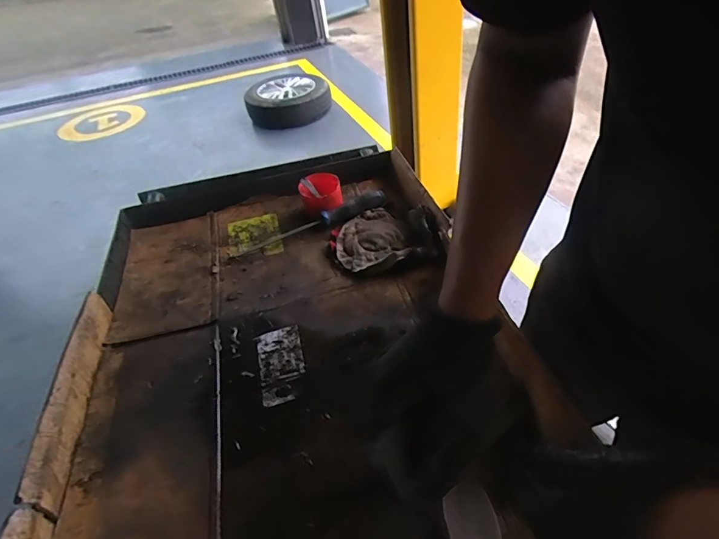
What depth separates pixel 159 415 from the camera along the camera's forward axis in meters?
0.456

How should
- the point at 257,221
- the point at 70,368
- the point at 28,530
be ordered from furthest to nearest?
the point at 257,221 > the point at 70,368 > the point at 28,530

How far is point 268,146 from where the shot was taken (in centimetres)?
273.1

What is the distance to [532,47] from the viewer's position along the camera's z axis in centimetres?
34.2

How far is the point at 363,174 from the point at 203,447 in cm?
48.8

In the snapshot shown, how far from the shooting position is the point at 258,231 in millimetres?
677

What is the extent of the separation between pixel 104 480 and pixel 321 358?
0.747 feet

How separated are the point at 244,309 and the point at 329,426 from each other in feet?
0.685

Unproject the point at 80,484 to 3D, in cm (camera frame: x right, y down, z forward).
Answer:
(-25.6, 20.0, 40.7)

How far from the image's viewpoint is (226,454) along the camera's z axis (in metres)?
0.416

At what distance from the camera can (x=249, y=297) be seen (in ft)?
1.877

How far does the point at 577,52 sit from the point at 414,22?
103.6 cm

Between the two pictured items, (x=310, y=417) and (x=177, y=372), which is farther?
(x=177, y=372)

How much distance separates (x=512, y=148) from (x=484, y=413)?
8.67 inches

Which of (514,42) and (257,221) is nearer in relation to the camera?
(514,42)

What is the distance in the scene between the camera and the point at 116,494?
39.6 cm

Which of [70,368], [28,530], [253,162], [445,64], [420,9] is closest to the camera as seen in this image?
[28,530]

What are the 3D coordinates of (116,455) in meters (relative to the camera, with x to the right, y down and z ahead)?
(-0.235, 0.182, 0.425)

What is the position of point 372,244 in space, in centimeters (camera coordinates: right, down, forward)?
(2.1, -3.6, 58.9)

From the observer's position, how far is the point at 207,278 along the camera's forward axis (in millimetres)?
611

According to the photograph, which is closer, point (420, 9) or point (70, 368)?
point (70, 368)

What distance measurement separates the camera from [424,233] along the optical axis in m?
0.555

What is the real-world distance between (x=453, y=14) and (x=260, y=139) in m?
1.719
